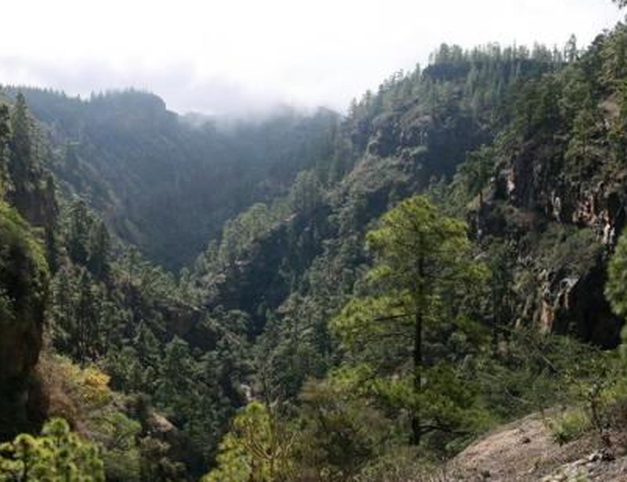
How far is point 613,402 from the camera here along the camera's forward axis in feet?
32.5

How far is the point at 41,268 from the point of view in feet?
100

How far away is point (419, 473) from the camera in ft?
25.4

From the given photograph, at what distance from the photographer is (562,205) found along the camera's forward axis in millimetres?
67991

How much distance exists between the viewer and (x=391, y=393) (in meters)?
16.0

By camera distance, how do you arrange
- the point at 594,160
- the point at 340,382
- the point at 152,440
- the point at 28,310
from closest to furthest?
the point at 340,382, the point at 28,310, the point at 152,440, the point at 594,160

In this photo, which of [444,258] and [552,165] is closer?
[444,258]

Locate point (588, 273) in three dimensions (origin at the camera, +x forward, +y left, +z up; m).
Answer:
(54.68, -19.97, -2.24)

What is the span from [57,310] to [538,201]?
4764cm

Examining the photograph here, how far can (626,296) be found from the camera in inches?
329

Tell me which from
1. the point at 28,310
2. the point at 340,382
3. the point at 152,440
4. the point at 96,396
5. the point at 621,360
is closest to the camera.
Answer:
the point at 621,360

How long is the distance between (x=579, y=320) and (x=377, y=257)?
4103cm

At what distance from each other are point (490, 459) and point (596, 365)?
2386 mm

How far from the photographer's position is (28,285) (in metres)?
28.2

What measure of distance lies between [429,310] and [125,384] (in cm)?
5448

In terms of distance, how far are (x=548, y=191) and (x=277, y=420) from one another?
60.3 metres

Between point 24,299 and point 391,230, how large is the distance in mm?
17121

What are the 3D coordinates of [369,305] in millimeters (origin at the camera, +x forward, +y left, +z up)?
(16834, -1265, -1461)

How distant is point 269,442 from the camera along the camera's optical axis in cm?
1786

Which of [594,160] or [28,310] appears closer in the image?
[28,310]

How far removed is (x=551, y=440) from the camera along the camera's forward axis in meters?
11.5

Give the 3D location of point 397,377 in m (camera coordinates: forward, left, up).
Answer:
(18.12, -2.03, -3.30)

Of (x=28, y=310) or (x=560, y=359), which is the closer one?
(x=560, y=359)
